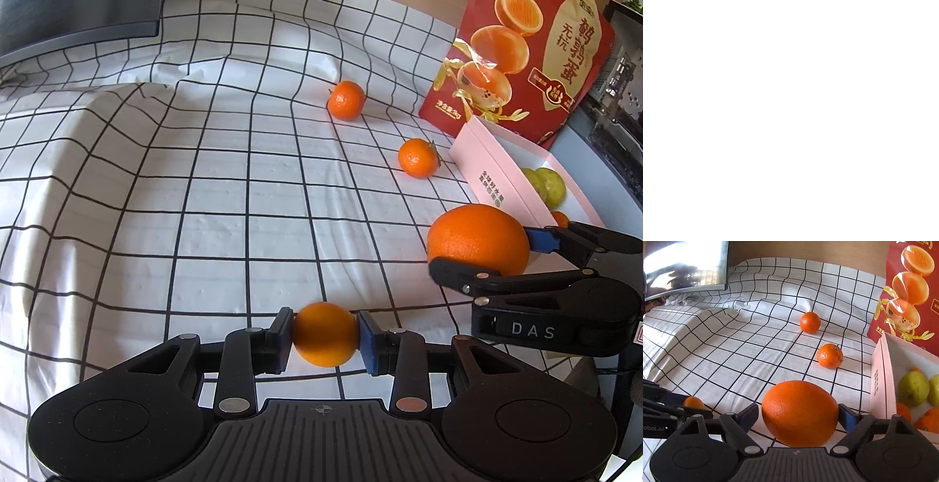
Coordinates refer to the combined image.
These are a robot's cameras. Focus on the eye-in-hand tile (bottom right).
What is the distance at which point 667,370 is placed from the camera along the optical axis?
0.219m

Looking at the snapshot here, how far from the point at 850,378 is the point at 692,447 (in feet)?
0.791

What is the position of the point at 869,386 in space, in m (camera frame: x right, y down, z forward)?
(0.133, 0.041, 0.226)

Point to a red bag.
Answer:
(916, 284)

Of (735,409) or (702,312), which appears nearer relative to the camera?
(735,409)

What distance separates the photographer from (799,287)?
355mm

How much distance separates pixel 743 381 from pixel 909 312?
0.351 meters

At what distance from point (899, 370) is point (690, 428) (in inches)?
13.49

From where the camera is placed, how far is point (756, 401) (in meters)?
0.199

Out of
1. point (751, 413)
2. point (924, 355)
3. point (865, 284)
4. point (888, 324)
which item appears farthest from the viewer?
point (865, 284)

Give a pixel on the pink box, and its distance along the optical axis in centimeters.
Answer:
(878, 379), 19.1 centimeters

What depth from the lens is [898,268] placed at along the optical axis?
21.0 cm

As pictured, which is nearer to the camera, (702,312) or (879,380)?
(879,380)

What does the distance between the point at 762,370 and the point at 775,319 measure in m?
0.176

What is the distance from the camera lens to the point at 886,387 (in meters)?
0.153

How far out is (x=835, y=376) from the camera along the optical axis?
0.240 metres

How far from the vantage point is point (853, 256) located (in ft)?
0.966

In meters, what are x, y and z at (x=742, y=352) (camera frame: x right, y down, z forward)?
(-0.093, -0.017, 0.279)

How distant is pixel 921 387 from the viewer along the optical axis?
158 mm
